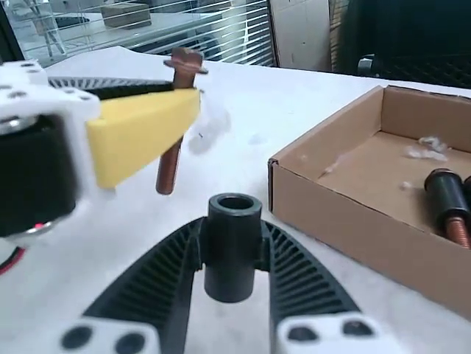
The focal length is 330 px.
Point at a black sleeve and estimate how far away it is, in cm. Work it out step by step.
Position in the image: (233, 222)
Endpoints: (231, 192), (231, 302)
Span in the image = 302 - 192 = 110 px
True span: about 4.1 cm
Distance = focal length * true span / span in the image = 330 * 4.1 / 110 = 12.3 cm
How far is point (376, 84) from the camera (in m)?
0.402
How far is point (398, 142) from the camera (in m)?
0.277
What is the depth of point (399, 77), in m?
0.689
